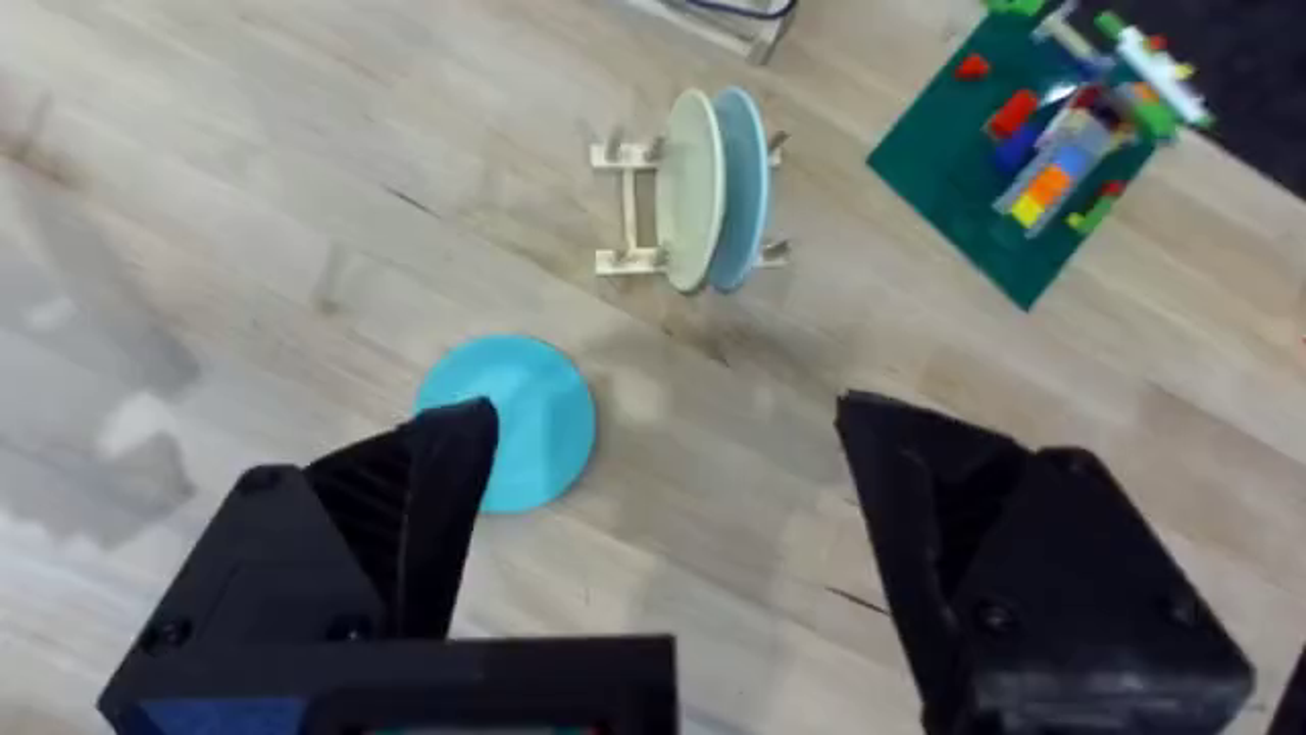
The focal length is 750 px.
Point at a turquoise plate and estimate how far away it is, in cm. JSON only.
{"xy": [513, 417], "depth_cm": 48.4}
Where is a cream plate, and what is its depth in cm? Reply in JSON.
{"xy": [692, 188], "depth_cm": 43.7}
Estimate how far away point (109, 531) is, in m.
0.456
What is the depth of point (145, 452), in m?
0.458
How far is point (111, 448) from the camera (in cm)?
45.6
